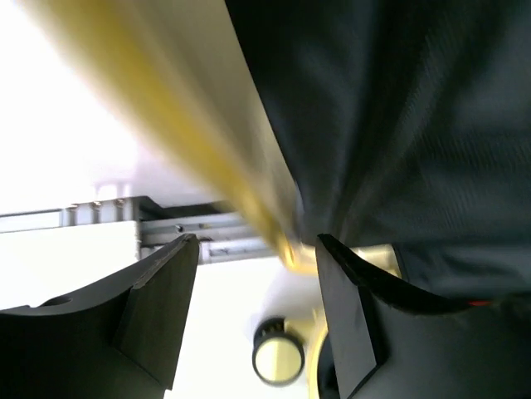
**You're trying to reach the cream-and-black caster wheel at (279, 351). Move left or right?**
Right.

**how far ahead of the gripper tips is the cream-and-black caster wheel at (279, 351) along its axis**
1.4 centimetres.

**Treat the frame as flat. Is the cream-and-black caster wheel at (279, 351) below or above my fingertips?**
Below.

